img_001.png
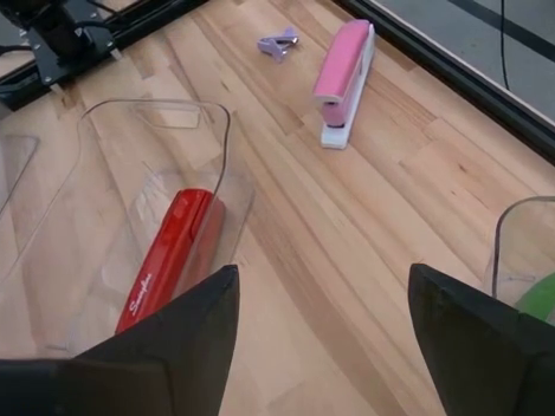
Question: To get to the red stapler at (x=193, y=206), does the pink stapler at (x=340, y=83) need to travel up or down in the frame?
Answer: down

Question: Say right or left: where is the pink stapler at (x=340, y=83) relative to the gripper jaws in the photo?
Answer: right

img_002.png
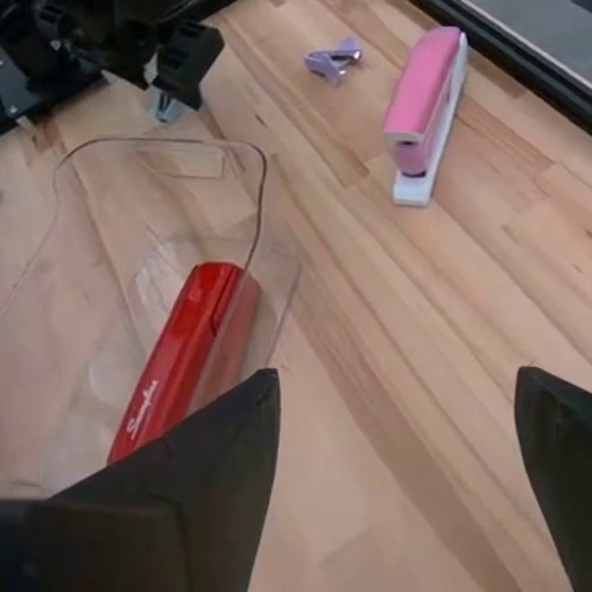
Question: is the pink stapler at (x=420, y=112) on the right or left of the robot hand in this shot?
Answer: right

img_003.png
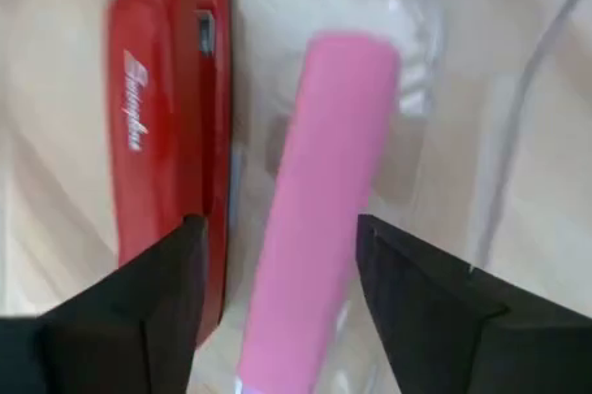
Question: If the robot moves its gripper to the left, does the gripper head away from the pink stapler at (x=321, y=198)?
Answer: yes

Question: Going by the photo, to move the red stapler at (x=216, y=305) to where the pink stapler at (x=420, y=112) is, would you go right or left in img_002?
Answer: right

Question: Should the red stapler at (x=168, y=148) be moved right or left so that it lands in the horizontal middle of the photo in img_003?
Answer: right

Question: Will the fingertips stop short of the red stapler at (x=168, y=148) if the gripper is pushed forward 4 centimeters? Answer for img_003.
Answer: yes

